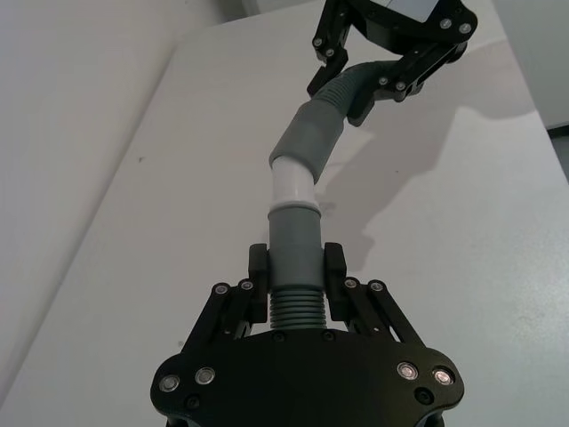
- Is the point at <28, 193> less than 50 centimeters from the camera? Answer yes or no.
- yes
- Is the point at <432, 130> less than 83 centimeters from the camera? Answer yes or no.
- yes
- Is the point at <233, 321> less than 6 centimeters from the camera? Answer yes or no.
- no
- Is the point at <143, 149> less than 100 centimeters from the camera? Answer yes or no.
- yes
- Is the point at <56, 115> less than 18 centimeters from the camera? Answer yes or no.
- no
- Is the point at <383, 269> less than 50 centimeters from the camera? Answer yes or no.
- yes
